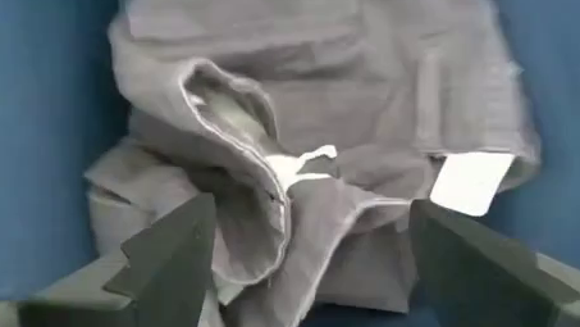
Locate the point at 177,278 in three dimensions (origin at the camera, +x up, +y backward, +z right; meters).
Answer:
(-0.021, -0.075, -0.020)

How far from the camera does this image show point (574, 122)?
0.683 ft

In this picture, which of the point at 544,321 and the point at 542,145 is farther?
the point at 542,145

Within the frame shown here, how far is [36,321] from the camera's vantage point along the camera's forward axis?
3.7 centimetres

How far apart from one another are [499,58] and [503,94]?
0.02m

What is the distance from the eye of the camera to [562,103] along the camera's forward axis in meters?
0.21

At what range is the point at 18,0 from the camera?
0.570 ft

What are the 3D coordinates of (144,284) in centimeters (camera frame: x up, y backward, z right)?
(-1.8, -6.2, -2.2)

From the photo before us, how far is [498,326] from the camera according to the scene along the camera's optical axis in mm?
73

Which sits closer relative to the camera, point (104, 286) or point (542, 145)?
point (104, 286)

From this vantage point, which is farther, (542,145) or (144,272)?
(542,145)

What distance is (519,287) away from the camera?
0.07 metres

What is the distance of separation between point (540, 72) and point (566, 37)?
0.02 m

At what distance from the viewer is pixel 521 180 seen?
0.778ft

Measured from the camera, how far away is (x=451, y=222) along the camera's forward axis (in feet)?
0.30

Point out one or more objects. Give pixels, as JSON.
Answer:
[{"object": "garment", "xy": [314, 90]}]

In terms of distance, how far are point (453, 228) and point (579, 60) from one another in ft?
0.54

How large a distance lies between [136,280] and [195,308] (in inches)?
1.15
